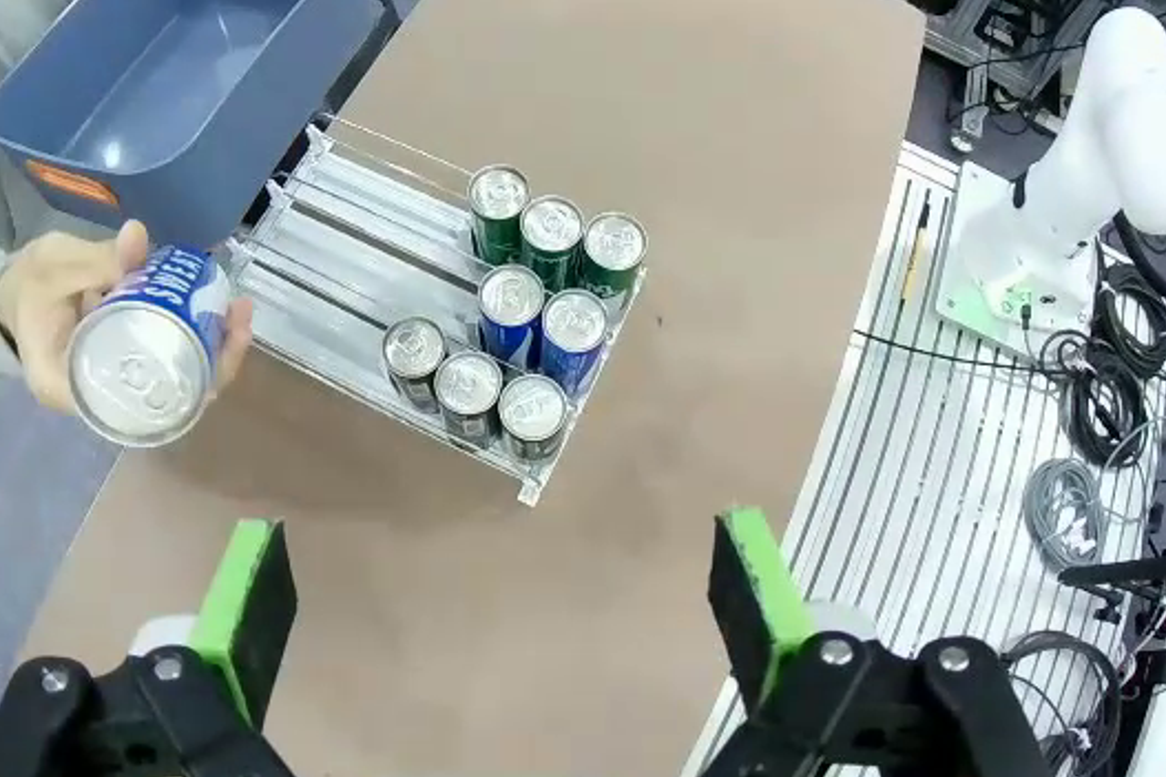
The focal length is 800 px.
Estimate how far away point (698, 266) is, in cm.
77.6
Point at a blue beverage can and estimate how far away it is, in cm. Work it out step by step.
Position in the image: (512, 291)
Edge pixels: (481, 318), (538, 318)
Apparent size = 538 - 481 = 57 px
True size ≈ 4.4 cm
Distance from the camera = focal length · true size / apparent size = 800 · 4.4 / 57 = 61.8 cm
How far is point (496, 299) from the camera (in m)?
0.614
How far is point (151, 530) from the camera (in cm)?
67.7
